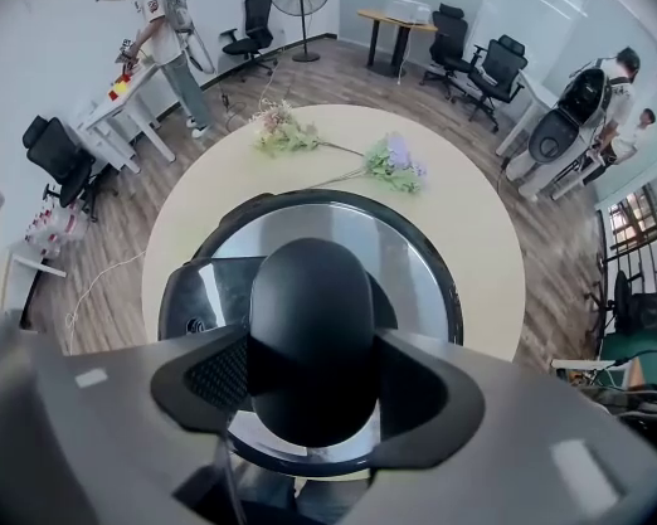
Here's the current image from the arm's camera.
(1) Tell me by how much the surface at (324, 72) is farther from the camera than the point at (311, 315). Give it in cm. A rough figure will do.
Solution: 163 cm
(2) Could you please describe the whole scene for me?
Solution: A wide-angle view looks over a round, pale table holding artificial-looking flowers and a large round object with a dark rim and a shiny surface. Dark gripper parts fill the foreground. Around the table is a room with a wood-look floor, black office chairs, desks and a few people.
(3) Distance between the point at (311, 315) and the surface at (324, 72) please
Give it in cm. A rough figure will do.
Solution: 293 cm
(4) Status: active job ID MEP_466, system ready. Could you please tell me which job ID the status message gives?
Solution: The active job ID is MEP_466.
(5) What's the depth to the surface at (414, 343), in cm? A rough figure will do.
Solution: 9 cm
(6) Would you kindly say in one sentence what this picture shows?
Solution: It shows a gripper's view of a round table with flowers and a dark-rimmed round object on it, in an office-like room with people in the background.
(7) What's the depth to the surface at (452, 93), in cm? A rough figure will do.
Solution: 165 cm
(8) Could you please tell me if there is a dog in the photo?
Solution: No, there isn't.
